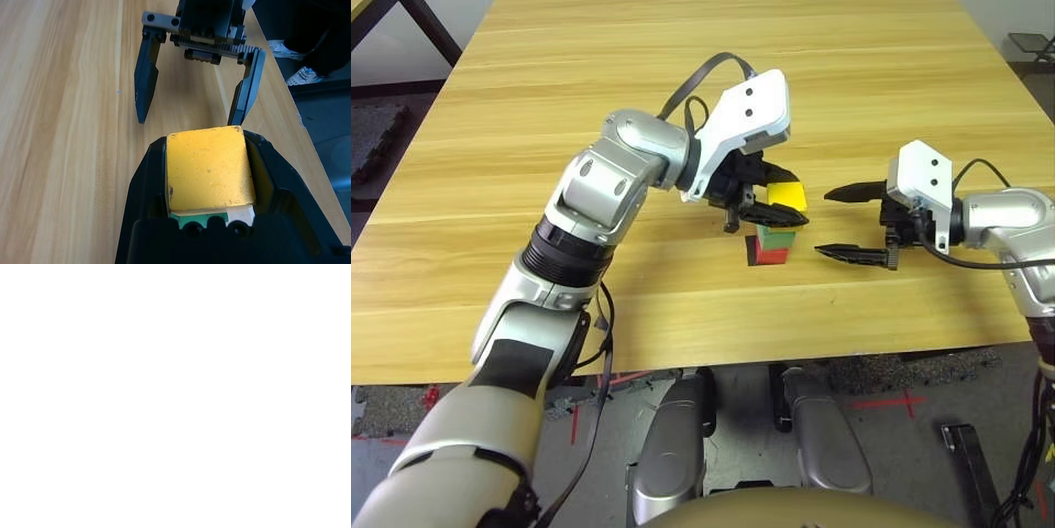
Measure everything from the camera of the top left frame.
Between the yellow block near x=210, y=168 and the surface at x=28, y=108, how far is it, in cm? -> around 29.0 cm
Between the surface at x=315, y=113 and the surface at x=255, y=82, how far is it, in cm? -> around 110.8 cm
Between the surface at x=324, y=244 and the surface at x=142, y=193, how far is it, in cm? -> around 6.1 cm
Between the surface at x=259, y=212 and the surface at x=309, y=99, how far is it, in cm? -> around 120.4 cm
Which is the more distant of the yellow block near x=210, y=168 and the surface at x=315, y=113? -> the surface at x=315, y=113
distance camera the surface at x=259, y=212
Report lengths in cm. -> around 9.6 cm
